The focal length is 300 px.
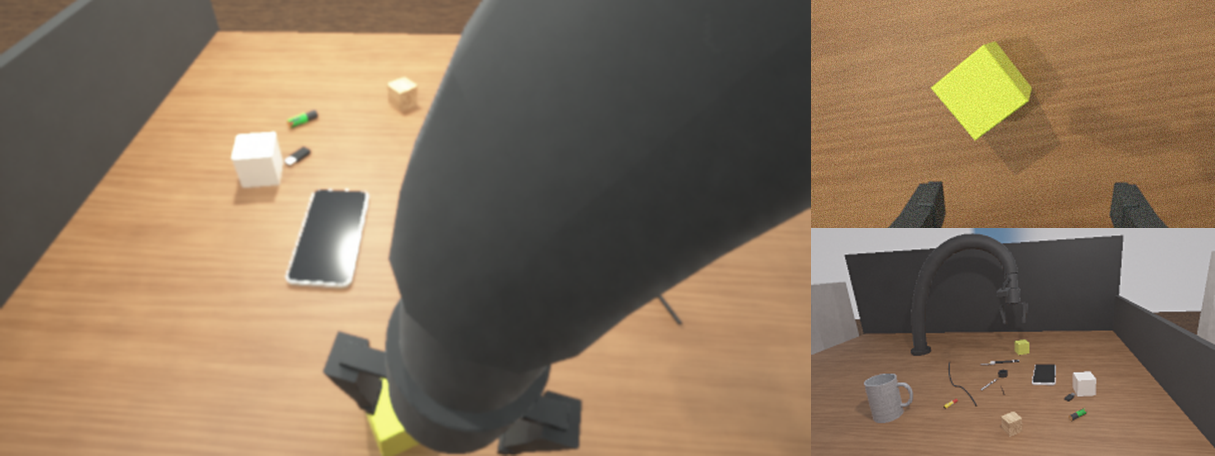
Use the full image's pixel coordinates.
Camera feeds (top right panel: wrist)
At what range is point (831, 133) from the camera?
11.44 inches

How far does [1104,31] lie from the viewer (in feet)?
0.777

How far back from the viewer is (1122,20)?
0.233m

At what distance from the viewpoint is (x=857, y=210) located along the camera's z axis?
31.2 cm

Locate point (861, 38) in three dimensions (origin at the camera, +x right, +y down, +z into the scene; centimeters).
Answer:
(-12.9, -6.5, 26.1)

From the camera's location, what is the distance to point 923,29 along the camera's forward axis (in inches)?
9.97

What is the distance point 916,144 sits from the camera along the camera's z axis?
0.285m

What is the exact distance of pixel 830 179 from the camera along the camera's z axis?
305 millimetres

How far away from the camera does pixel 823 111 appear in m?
0.285

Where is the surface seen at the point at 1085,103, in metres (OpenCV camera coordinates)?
(0.063, -0.010, 0.255)

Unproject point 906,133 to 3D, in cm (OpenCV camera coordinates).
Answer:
(-9.6, 1.8, 28.2)

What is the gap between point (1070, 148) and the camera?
26.9 cm
